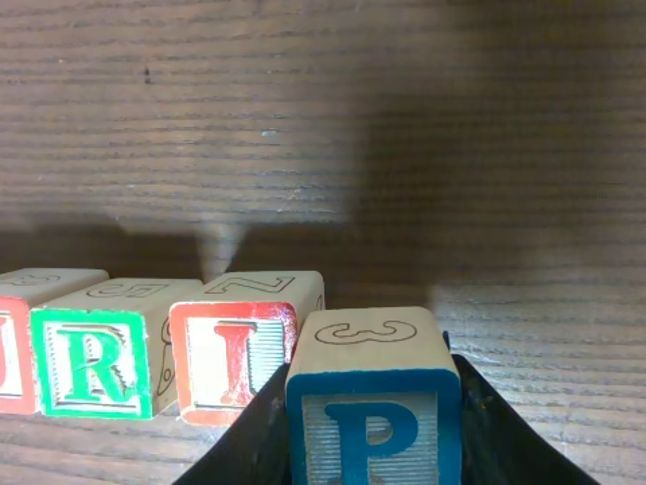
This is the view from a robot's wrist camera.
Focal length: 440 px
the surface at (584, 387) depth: 115 millimeters
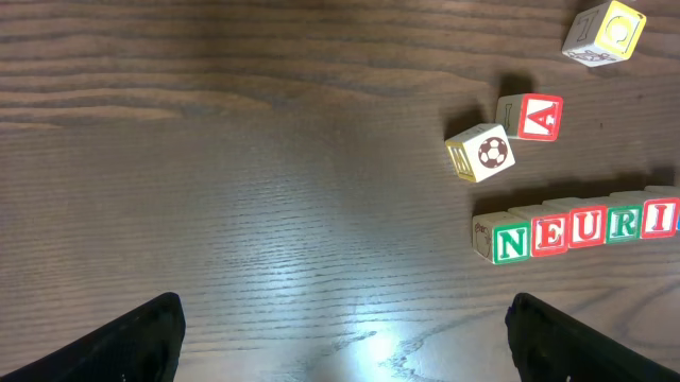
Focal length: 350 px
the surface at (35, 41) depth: 214 millimeters
